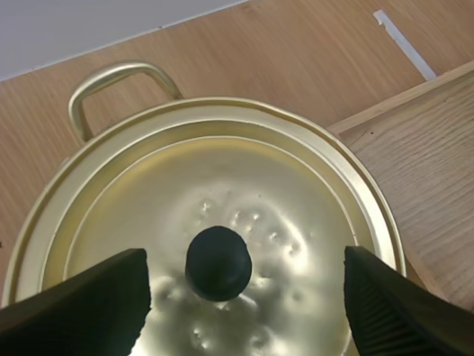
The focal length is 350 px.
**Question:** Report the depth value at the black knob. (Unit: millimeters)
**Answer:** 129 millimetres

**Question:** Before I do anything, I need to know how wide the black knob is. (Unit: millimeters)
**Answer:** 24 millimetres

